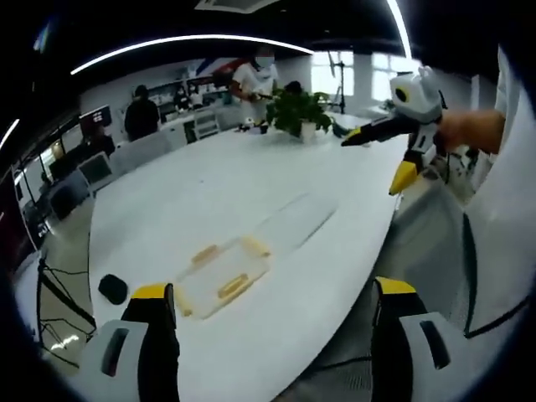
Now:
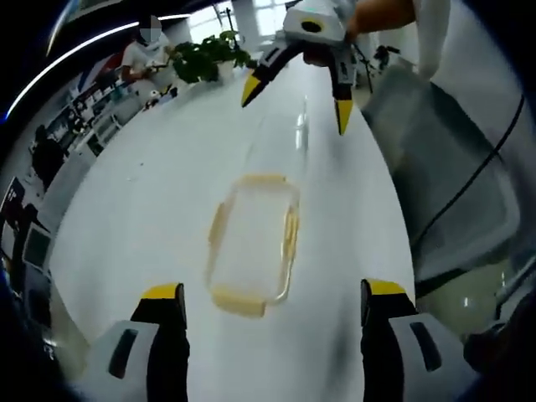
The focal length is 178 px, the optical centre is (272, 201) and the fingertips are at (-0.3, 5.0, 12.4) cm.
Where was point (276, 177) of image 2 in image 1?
[261, 251]
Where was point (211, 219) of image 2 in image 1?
[203, 248]
